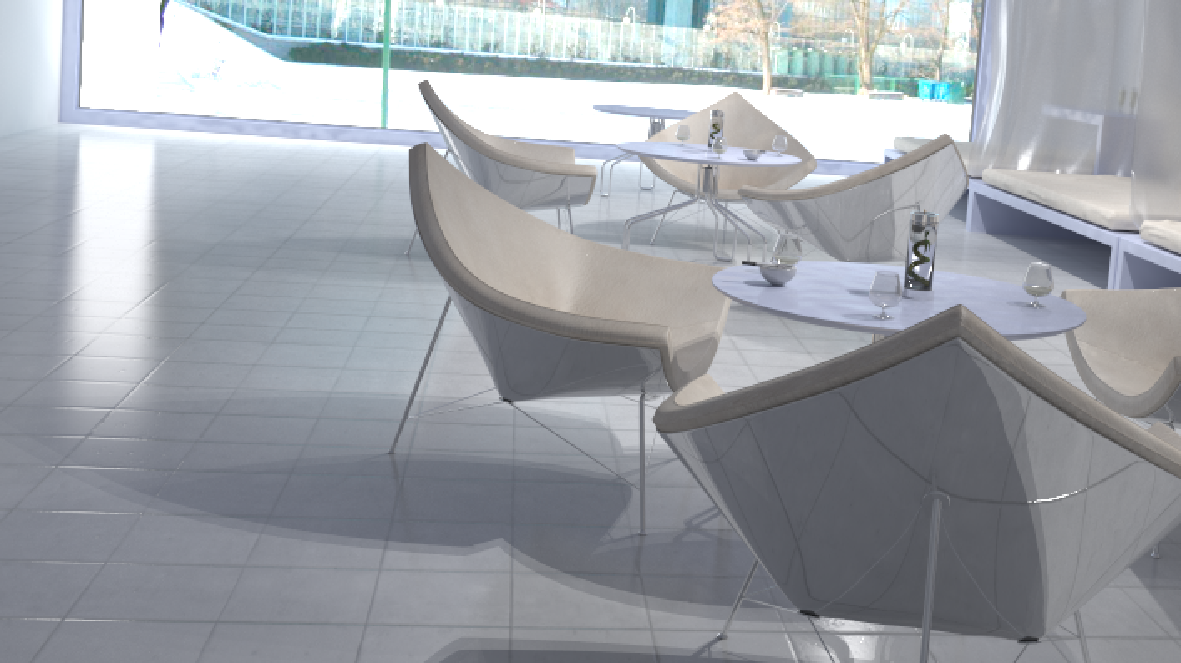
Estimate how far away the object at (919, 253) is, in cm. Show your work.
Edge pixels: (926, 211), (917, 291)
Physical span ≈ 17.5 cm
Apparent span = √((926 − 917)² + (291 − 211)²) = 81 px
Focal length ≈ 1480 px
Depth = focal length × physical span ÷ apparent span = 1480 × 17.5 ÷ 81 = 319.8 cm
